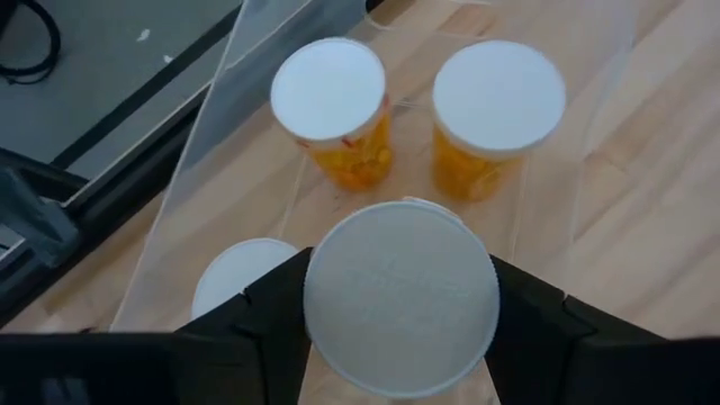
[request] The white cap at (498,90): how wide?
a: 9.1 centimeters
b: 4.5 centimeters
[reply] b
[request] Ignore everything else; how wide is the pale amber medicine bottle at (329,97)?
a: 2.1 centimeters
b: 1.1 centimeters
c: 4.1 centimeters
d: 0.6 centimeters
[reply] c
